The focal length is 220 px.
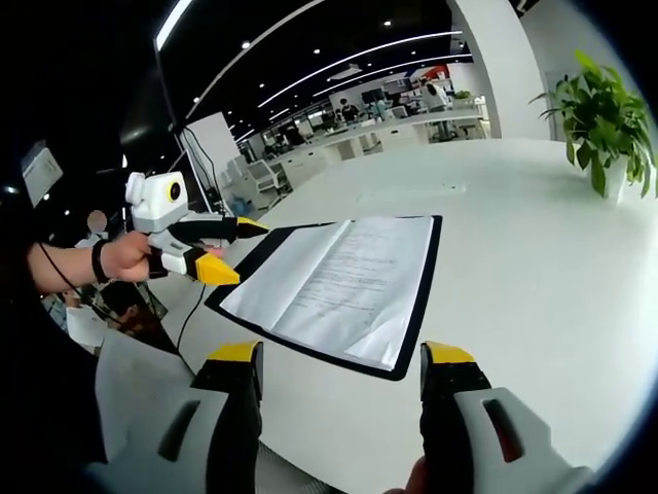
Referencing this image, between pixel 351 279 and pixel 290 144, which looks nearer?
pixel 351 279

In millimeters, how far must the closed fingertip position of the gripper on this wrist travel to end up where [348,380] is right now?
113

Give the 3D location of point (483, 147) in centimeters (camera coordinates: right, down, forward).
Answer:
(58.7, -41.7, 65.2)

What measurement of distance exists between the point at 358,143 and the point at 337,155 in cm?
60.9

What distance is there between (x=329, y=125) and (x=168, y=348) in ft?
19.083

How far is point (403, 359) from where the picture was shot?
0.666ft

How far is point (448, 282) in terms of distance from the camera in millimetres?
261

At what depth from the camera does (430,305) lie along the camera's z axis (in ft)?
0.809

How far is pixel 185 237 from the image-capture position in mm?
247

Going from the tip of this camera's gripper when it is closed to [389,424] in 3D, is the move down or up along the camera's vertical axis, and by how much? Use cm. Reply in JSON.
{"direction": "down", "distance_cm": 10.0}

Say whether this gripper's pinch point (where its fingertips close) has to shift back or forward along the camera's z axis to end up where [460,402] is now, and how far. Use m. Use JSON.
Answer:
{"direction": "back", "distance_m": 0.079}

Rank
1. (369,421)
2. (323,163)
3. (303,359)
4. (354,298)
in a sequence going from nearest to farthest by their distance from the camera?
(369,421)
(303,359)
(354,298)
(323,163)

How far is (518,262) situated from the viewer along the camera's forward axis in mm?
228

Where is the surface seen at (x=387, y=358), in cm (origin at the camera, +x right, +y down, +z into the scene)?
(5.1, 11.1, 20.2)

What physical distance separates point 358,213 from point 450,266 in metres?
0.293

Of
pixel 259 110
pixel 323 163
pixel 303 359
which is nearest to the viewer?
pixel 303 359

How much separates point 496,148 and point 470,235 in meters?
0.621

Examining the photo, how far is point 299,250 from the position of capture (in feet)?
1.563

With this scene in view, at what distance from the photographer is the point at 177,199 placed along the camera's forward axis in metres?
0.214

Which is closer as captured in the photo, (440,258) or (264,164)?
(440,258)

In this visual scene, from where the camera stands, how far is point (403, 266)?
0.312 metres

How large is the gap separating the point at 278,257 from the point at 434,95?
4.687 metres

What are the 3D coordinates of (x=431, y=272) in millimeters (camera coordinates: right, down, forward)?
(134, 29, 289)

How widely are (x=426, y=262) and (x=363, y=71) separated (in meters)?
6.550

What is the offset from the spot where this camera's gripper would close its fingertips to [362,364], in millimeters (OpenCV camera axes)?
(23, 64, 91)

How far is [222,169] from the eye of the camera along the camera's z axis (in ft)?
12.498

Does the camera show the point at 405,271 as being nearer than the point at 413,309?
No
